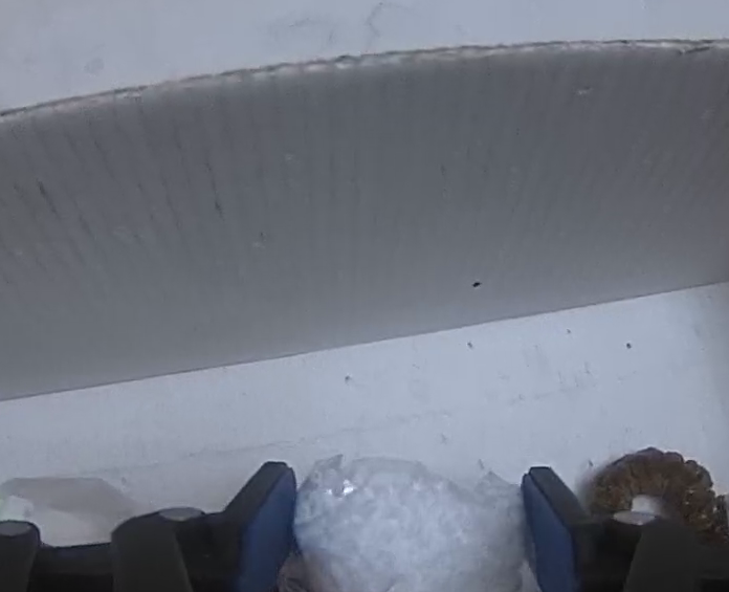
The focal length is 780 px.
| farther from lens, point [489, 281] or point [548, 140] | point [489, 281] |
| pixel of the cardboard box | [261, 238] |
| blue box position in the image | not in view |
